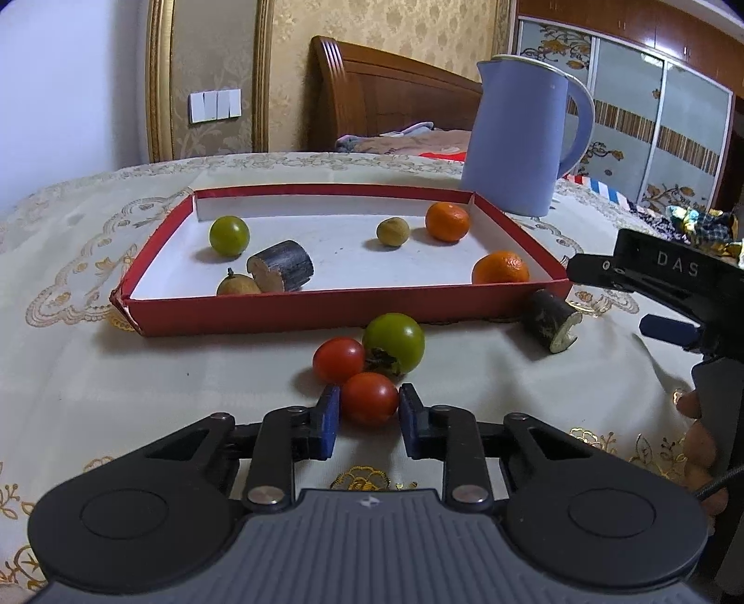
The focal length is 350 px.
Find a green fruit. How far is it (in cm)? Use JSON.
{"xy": [229, 236], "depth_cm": 26.6}
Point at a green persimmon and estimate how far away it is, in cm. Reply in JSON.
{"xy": [395, 342], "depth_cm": 18.0}
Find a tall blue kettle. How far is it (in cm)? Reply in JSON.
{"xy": [520, 138], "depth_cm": 41.2}
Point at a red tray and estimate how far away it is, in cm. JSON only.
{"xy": [289, 314], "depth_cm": 20.0}
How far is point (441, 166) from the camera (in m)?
0.639
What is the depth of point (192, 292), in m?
0.236
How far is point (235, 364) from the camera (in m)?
0.186
